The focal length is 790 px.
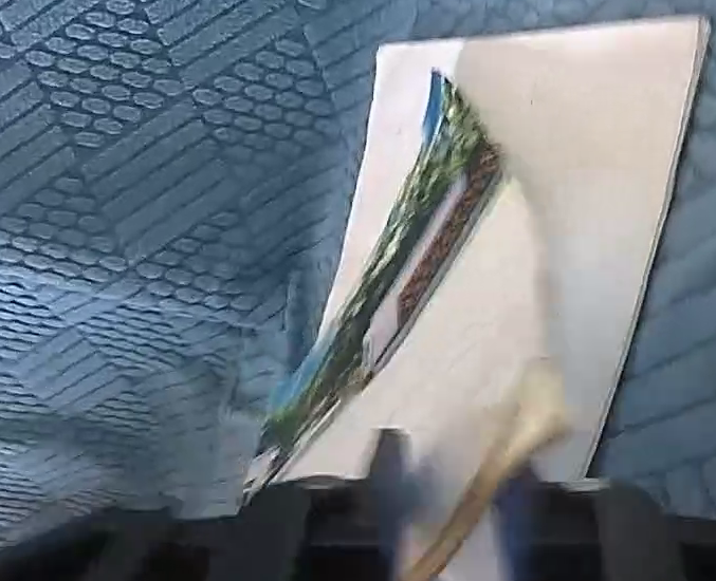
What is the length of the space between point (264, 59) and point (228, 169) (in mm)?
57

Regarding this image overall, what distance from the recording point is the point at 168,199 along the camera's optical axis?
38.0 centimetres

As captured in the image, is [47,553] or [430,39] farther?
[430,39]

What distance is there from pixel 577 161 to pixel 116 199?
0.817ft

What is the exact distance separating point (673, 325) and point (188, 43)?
0.27 m

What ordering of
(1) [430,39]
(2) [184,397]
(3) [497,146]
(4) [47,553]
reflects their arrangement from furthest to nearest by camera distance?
(2) [184,397]
(1) [430,39]
(3) [497,146]
(4) [47,553]

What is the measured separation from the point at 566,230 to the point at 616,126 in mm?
31

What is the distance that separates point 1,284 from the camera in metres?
0.42

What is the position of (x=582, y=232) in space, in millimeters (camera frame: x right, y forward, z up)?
(57, 195, 15)

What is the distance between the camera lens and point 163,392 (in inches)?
19.42

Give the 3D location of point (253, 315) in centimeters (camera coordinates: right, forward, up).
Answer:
(-5.5, 41.2, -1.3)

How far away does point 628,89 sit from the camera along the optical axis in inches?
7.34

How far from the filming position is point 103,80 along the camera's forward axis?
0.35 meters

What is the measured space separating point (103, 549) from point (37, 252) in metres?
0.33

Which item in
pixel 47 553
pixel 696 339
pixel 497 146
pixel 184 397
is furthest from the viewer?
pixel 184 397

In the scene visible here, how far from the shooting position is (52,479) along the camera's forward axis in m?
0.53

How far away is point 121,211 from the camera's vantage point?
0.38m

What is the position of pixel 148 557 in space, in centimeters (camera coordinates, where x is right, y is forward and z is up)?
(-2.2, 7.6, -2.8)

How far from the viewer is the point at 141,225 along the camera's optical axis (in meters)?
0.38

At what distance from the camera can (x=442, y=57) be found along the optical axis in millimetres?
285

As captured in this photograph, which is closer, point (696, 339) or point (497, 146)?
point (696, 339)

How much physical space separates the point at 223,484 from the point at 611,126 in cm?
33.9

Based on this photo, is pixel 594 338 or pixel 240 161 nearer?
pixel 594 338
